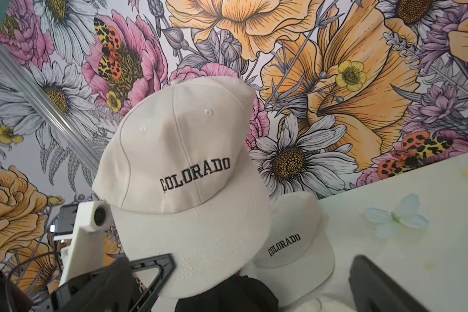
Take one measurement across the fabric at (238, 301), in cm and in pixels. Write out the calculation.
Actual size: about 18.9 cm
Edges: (178, 301), (277, 301)
Size in pixels = 277 - 178 = 99 px
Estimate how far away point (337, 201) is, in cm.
57.0
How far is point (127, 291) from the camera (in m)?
0.09
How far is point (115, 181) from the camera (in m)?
0.26
